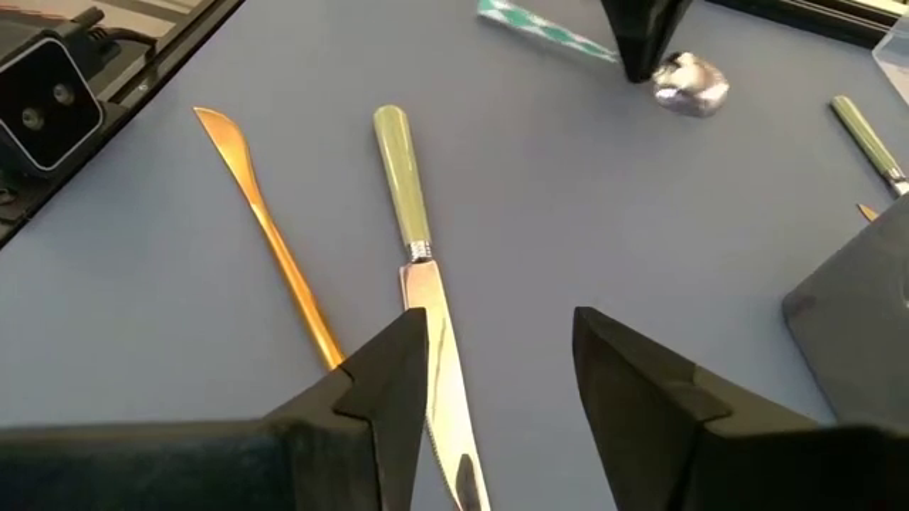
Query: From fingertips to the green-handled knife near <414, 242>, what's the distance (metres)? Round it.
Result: roughly 0.12 m
